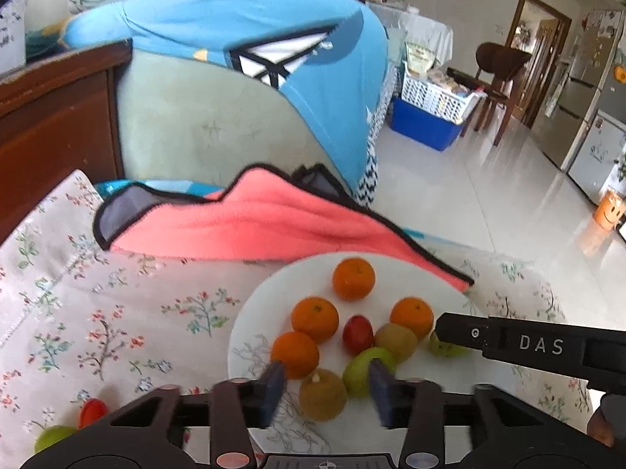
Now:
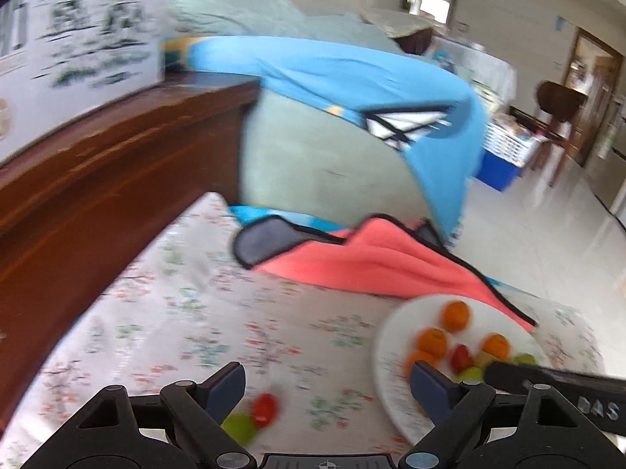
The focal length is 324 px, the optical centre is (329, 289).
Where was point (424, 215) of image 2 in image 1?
[316, 160]
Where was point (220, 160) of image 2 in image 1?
[88, 134]
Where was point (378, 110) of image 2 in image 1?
[248, 45]
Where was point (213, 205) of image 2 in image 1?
[77, 184]
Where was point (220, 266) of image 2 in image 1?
[80, 250]
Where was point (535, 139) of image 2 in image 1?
[474, 95]
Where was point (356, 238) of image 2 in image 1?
[229, 196]
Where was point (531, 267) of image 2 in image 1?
[478, 226]
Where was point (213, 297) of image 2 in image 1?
[66, 287]
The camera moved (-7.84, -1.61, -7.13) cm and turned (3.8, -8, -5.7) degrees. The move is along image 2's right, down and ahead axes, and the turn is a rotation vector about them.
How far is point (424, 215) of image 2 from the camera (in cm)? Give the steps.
Match in image 1: (316, 160)
Lens distortion: too large to triangulate
Estimated depth ≈ 40.3 cm
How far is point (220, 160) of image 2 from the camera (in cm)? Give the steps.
Match in image 1: (88, 134)
Lens distortion: too large to triangulate
Estimated depth ≈ 38.3 cm
